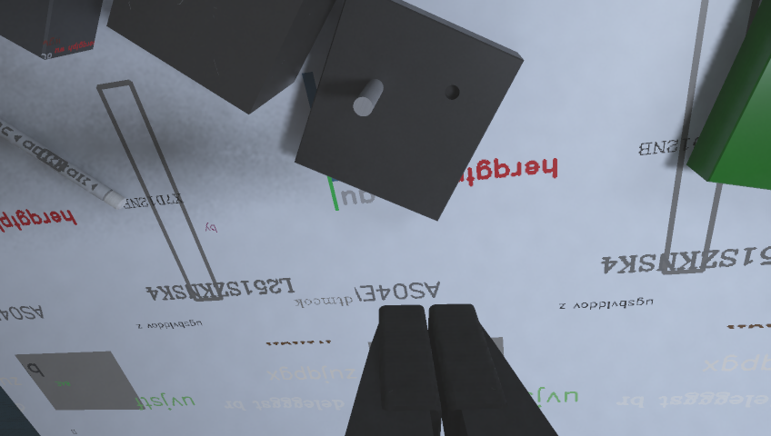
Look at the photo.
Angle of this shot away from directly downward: 30 deg
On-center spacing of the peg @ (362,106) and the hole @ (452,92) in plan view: 1.2 inches
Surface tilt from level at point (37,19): 0 deg
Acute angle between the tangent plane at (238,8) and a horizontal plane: 0 deg
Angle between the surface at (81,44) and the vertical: 0 deg
